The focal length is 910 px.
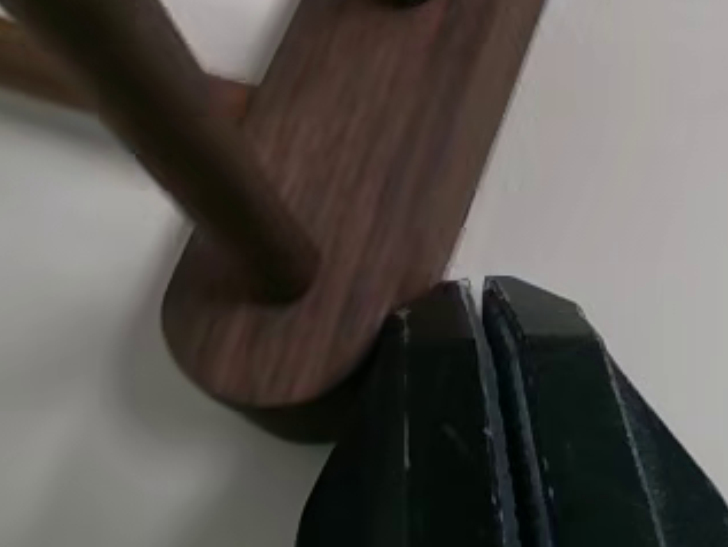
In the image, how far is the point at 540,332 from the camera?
77 mm

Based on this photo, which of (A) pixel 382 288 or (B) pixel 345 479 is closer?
(B) pixel 345 479

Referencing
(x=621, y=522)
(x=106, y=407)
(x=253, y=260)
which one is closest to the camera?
(x=621, y=522)

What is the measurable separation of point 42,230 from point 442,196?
5.5 centimetres

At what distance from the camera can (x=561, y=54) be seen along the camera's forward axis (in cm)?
11.6

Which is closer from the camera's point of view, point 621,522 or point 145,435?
point 621,522

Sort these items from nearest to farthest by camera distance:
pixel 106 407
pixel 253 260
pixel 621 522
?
pixel 621 522, pixel 253 260, pixel 106 407

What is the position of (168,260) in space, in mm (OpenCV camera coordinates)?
(-24, -2, 115)

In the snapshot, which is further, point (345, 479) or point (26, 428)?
point (26, 428)

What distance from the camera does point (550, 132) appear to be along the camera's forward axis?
0.369ft

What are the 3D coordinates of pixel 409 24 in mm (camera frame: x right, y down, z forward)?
(5, -29, 105)

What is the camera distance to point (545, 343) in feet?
0.248

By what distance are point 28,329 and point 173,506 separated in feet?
0.100

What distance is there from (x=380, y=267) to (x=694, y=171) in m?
0.043

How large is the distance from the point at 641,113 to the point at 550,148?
0.012m

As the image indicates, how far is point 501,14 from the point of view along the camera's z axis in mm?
105

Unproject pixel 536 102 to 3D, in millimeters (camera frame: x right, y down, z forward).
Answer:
(22, -22, 114)

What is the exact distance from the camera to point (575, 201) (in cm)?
10.8

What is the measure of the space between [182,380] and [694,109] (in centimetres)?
7.1

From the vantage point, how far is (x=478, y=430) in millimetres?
68

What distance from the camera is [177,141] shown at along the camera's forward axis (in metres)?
0.068

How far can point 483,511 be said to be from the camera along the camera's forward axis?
0.062m

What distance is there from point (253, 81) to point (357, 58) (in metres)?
0.023
